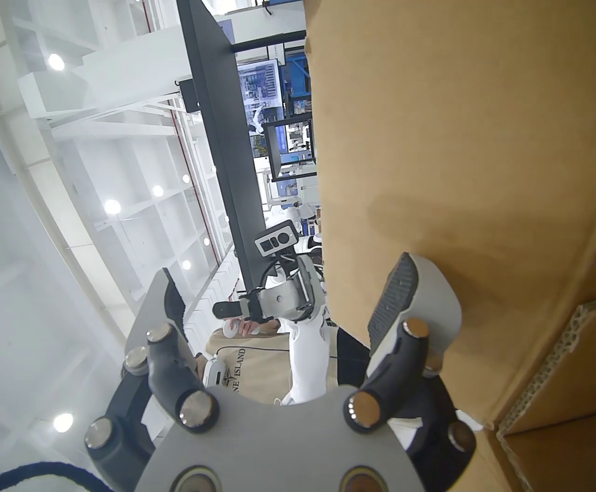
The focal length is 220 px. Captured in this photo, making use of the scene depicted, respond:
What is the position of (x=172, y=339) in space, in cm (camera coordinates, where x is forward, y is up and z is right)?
(7.9, -3.3, -4.1)

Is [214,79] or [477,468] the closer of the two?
[477,468]

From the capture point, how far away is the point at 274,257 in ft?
1.18

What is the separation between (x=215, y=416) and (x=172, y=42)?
330.0cm

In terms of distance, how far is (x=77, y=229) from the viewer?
2.58 metres

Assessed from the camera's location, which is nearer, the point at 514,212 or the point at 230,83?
the point at 514,212

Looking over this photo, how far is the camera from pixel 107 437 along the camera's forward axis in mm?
57

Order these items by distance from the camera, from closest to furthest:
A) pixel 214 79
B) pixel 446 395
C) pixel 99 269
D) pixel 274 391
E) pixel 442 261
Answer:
pixel 446 395 < pixel 442 261 < pixel 214 79 < pixel 274 391 < pixel 99 269

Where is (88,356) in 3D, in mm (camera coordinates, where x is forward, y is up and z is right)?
(2897, -1455, -2678)

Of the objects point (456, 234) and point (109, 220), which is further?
point (109, 220)

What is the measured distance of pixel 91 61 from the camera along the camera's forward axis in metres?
2.25

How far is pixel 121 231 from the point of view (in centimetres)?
322.6

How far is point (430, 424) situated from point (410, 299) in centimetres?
3.9

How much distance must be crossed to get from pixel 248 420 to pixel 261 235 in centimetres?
28.9

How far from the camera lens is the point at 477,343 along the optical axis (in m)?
0.10

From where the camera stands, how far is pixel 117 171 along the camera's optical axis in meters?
3.22

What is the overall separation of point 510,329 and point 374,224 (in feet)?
0.23

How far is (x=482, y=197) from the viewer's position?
0.256ft

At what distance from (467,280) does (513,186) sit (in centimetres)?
4.2

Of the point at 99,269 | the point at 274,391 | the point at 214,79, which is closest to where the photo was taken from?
the point at 214,79

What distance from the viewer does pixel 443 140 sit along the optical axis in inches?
3.19

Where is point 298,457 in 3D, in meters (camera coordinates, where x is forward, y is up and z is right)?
(0.050, -0.048, 0.002)

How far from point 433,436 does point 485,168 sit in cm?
8.8
